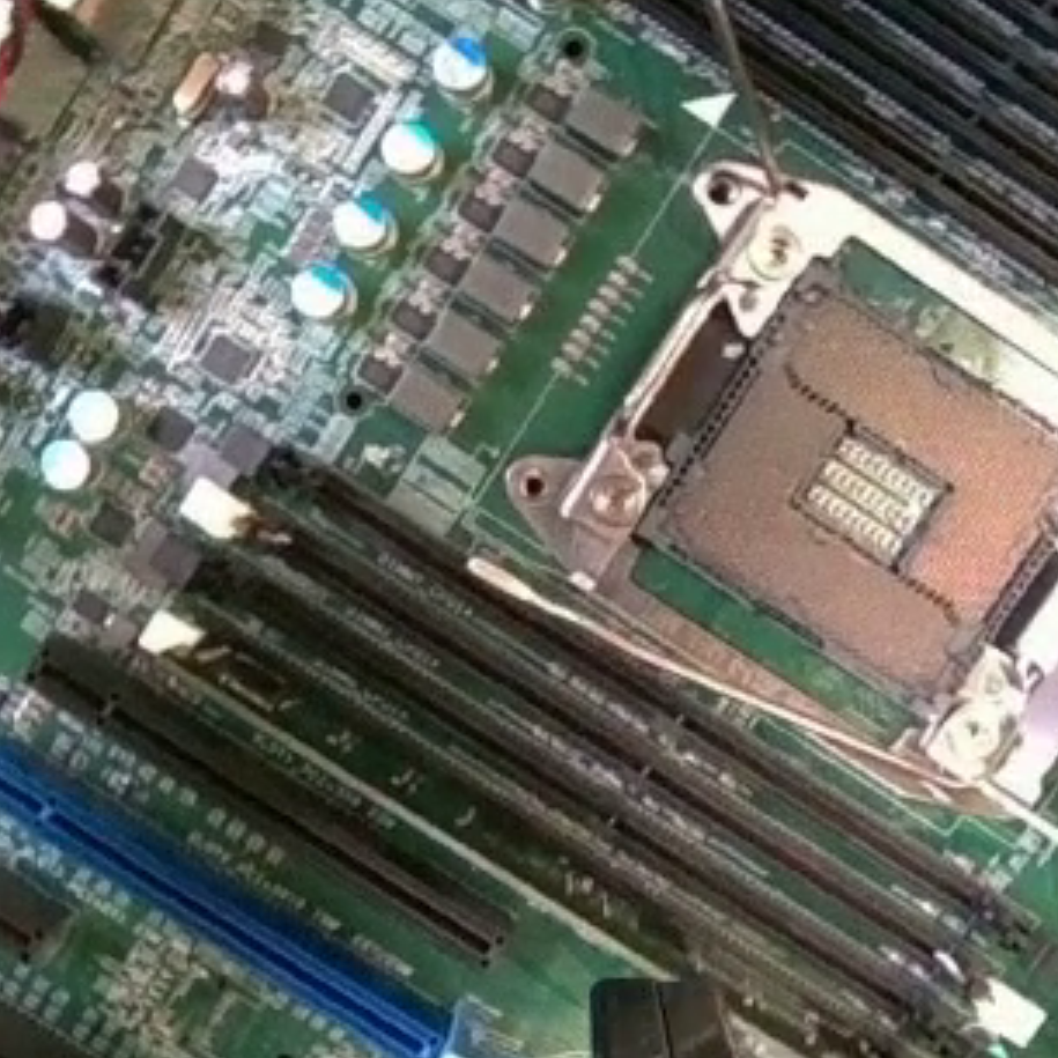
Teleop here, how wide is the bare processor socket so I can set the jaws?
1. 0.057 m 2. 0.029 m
1
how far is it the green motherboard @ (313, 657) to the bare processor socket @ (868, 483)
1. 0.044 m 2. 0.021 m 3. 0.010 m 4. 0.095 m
4
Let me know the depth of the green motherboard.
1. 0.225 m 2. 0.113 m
1
